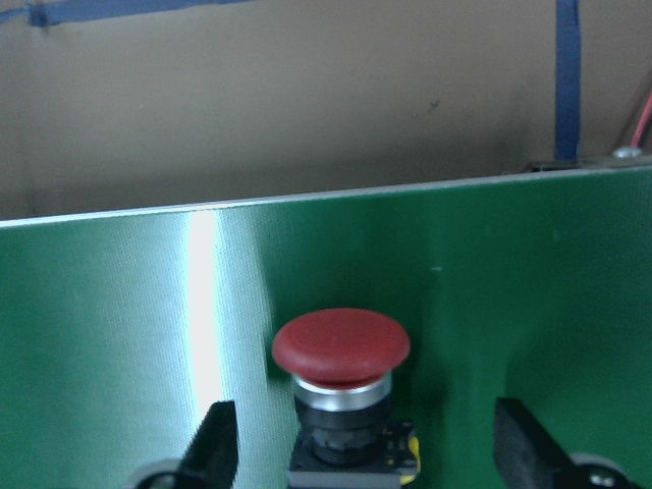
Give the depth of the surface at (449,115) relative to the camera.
The depth is 20.9cm.

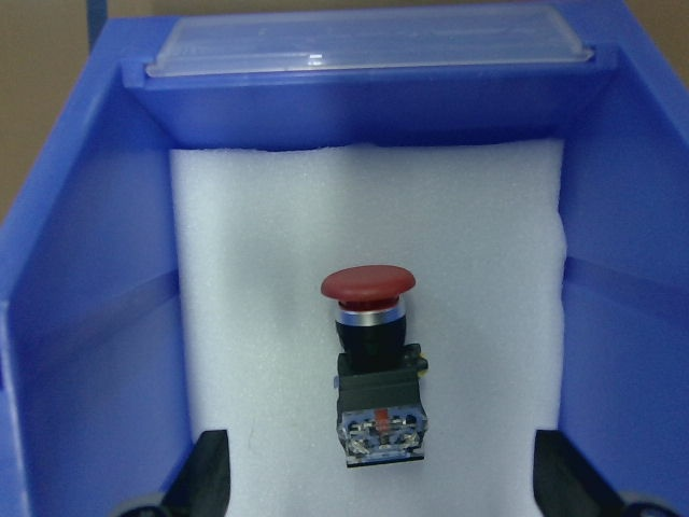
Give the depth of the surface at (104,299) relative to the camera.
The depth is 16.2cm.

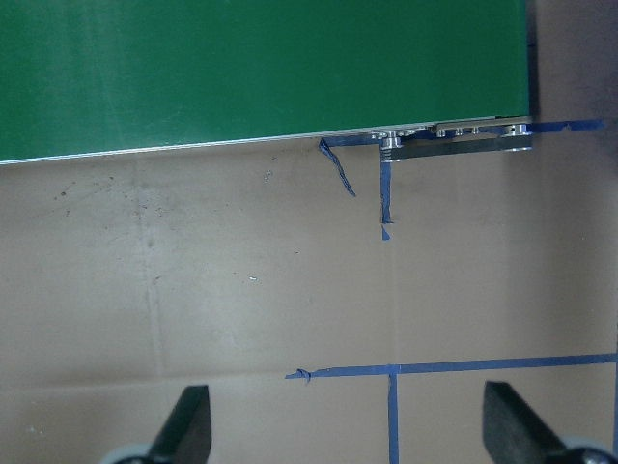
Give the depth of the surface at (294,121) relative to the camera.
The depth is 37.5cm.

